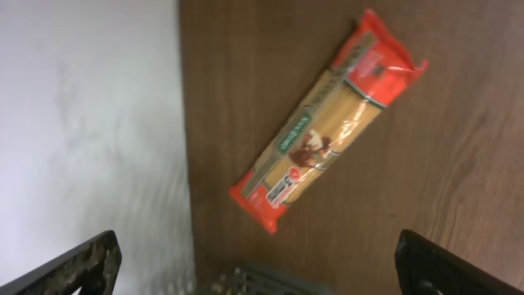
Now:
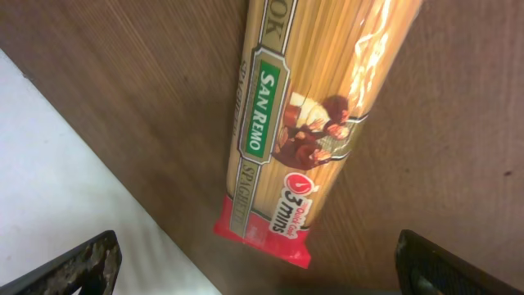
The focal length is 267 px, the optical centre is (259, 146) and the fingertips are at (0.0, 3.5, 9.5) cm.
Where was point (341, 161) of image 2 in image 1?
[319, 171]
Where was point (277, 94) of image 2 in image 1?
[305, 126]
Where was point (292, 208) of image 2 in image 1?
[284, 187]
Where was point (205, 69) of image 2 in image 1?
[278, 104]
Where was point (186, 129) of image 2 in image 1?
[249, 127]
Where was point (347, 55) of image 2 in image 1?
[339, 124]
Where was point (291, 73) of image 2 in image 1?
[315, 121]
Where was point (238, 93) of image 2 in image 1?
[289, 119]
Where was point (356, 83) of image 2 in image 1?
[338, 137]
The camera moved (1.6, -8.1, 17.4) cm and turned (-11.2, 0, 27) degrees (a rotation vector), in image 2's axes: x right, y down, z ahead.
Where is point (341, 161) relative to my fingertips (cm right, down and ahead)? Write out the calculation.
In image 1: (319, 171)
Lens distortion: small
Without the rotation = (319, 171) rotated by (11.2, 0, -27) degrees = (312, 90)
Disparity in y = 90 - 161 = -71 px
Pixels from centre = 90 - 146 = -56 px
Depth = (focal length × move down - pixels from centre × move ahead) / disparity = (267 × (-8.1) - (-56) × 17.4) / (-71) = (-2162.7 - (-974.4)) / (-71) = -1188.3 / (-71) = 16.7 cm
Right of the camera = (x - centre x) × depth / focal length = (341 - 259) × 16.7 / 267 = 5.1 cm
Down from the camera = (y - centre y) × depth / focal length = (161 - 146) × 16.7 / 267 = 0.9 cm
Offset = (right, down, depth) - fingertips = (5.1, 0.9, 16.7) - (0.0, 3.5, 9.5) = (5.1, -2.6, 7.2) cm
Is that point where the fingertips would close? no
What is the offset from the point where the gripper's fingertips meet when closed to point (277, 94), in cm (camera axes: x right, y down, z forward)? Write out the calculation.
In image 1: (305, 126)
Lens distortion: small
Without the rotation = (305, 126) rotated by (11.2, 0, -27) degrees = (280, 54)
Disparity in y = 54 - 94 = -40 px
Pixels from centre = 54 - 146 = -92 px
Depth = (focal length × move down - pixels from centre × move ahead) / disparity = (267 × (-8.1) - (-92) × 17.4) / (-40) = (-2162.7 - (-1600.8)) / (-40) = -561.9 / (-40) = 14.0 cm
Right of the camera = (x - centre x) × depth / focal length = (277 - 259) × 14.0 / 267 = 0.9 cm
Down from the camera = (y - centre y) × depth / focal length = (94 - 146) × 14.0 / 267 = -2.7 cm
Offset = (right, down, depth) - fingertips = (0.9, -2.7, 14.0) - (0.0, 3.5, 9.5) = (0.9, -6.2, 4.5) cm
Is that point where the fingertips would close? no
